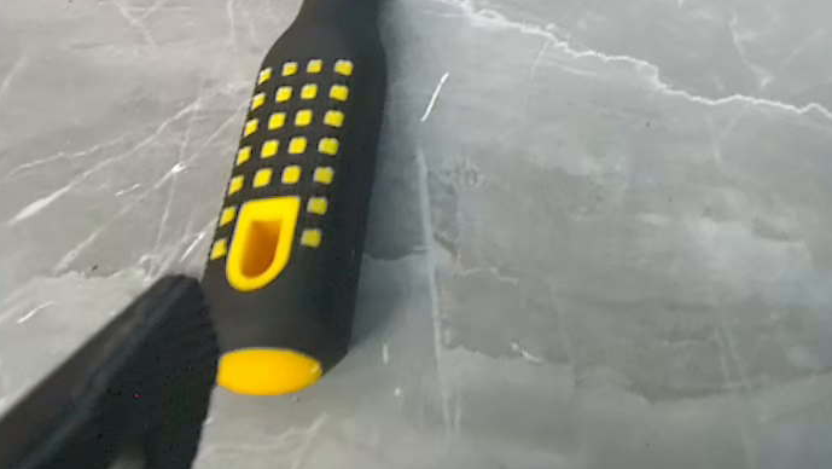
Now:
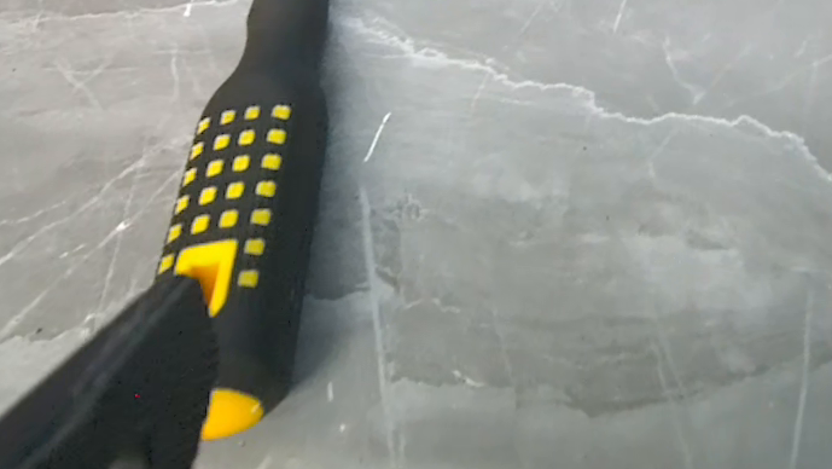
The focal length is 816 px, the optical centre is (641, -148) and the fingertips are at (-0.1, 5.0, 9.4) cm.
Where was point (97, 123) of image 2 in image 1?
[152, 62]
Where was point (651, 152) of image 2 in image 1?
[716, 135]
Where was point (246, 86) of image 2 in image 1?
[308, 38]
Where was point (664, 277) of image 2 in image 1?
[728, 265]
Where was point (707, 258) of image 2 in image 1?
[772, 248]
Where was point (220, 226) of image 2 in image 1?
[282, 182]
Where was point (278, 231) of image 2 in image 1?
[340, 190]
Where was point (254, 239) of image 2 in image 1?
[316, 198]
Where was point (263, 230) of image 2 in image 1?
[326, 188]
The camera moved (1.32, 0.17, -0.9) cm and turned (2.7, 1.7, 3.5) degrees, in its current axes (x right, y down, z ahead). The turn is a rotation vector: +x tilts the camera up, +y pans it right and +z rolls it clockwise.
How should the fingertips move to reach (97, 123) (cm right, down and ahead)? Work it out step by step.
In image 1: (152, 62)
Lens distortion: small
Corrected for the turn = (152, 62) rotated by (-2.7, -1.7, -3.5) degrees = (127, 139)
Parallax in x = 127 - 97 = 30 px
Pixels from centre = 127 - 641 = -514 px
Depth = (focal length · move right - pixels from centre · move ahead) / parallax = (816 · 1.32 - (-514) · (-0.9)) / 30 = (1077.12 - 462.6) / 30 = 614.52 / 30 = 20.5 cm
Right of the camera ≈ -13.7 cm
Down from the camera ≈ 6.4 cm
Offset = (right, down, depth) - fingertips = (-13.7, 6.4, 20.5) - (-0.1, 5.0, 9.4) = (-13.6, 1.4, 11.1) cm
Between the fingers? no
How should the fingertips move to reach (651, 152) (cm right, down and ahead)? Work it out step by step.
In image 1: (716, 135)
Lens distortion: small
Corrected for the turn = (716, 135) rotated by (-2.7, -1.7, -3.5) degrees = (711, 174)
Parallax in x = 711 - 651 = 60 px
Pixels from centre = 711 - 641 = 70 px
Depth = (focal length · move right - pixels from centre · move ahead) / parallax = (816 · 1.32 - 70 · (-0.9)) / 60 = (1077.12 - (-63)) / 60 = 1140.12 / 60 = 19.0 cm
Right of the camera ≈ 0.2 cm
Down from the camera ≈ 6.6 cm
Offset = (right, down, depth) - fingertips = (0.2, 6.6, 19.0) - (-0.1, 5.0, 9.4) = (0.3, 1.6, 9.6) cm
Between the fingers? no
